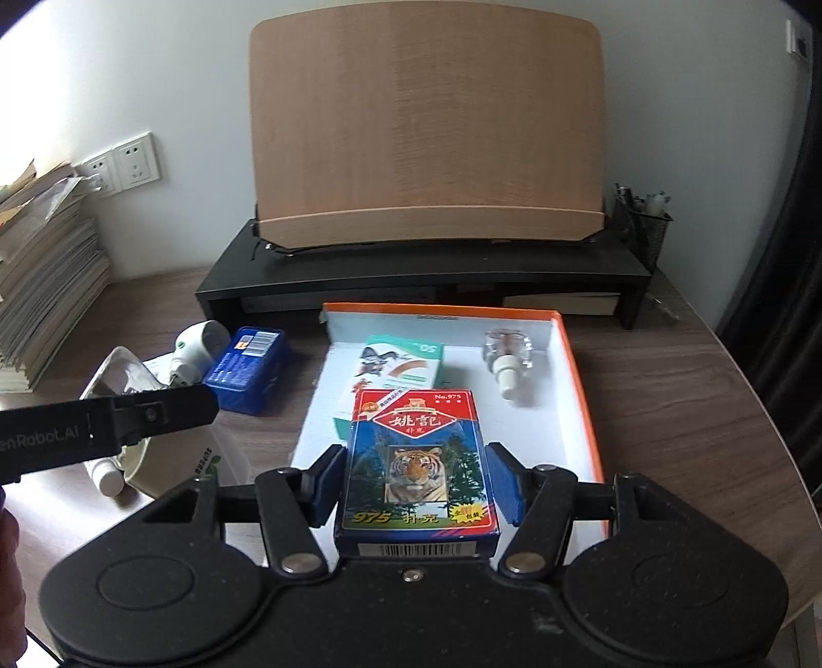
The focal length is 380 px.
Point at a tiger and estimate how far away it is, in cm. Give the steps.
Pixel: (417, 479)
Endpoints: (387, 476), (446, 474)
Size in the image = √((446 - 387)² + (476 - 474)²) = 59 px
Physical size ≈ 2.1 cm
Distance = focal length · physical size / size in the image = 380 · 2.1 / 59 = 13.5 cm
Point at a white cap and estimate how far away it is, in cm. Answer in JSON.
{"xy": [107, 476], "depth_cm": 24.6}
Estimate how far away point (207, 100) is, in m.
0.390
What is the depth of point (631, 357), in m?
0.375
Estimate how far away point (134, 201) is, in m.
0.474
